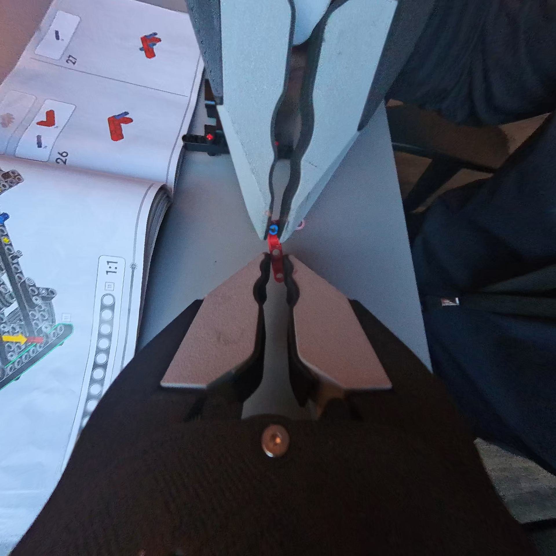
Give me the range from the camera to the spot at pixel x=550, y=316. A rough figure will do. 0.17m.
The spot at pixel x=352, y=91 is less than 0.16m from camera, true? Yep.
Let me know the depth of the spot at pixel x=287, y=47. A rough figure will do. 0.09m.
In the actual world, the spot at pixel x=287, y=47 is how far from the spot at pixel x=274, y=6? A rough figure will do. 0.01m.
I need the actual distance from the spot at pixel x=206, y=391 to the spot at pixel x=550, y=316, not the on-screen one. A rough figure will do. 0.25m.
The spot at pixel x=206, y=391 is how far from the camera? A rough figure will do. 0.06m.
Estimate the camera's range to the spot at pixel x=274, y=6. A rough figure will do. 0.08m.
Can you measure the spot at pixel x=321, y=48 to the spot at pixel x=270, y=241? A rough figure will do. 0.08m.
